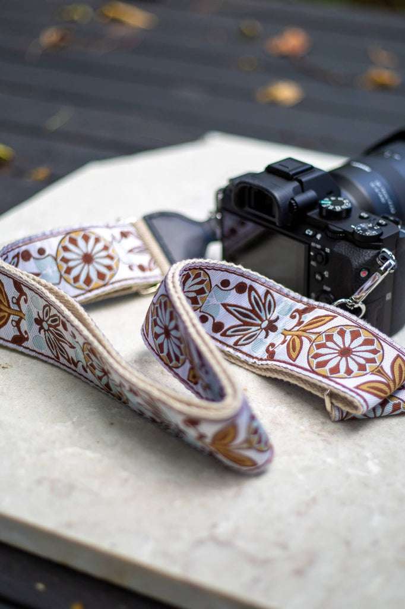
The range from the camera to the camera strap buckle at pixel x=370, y=282 is 54.1 cm.
Measured in 3D, the distance from the fallen leaf at pixel x=280, y=93 to the camera strap buckle at pixel x=370, y=282 is 44.1 cm.
Seen from the camera, the fallen leaf at pixel x=280, y=93 lies at a depth of 94.4 cm.
